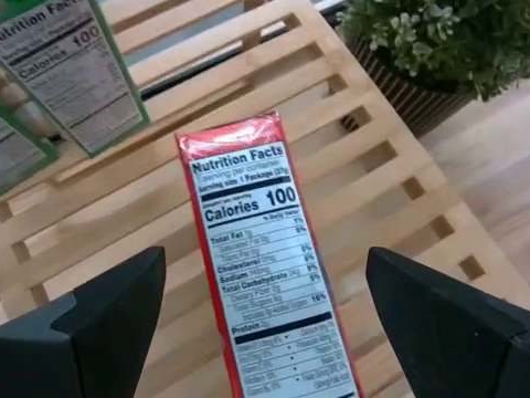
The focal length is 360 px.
Input: Straight-line distance, gripper fingertips to the red cereal box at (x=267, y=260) (mm)? No need to be exact.
Output: 17
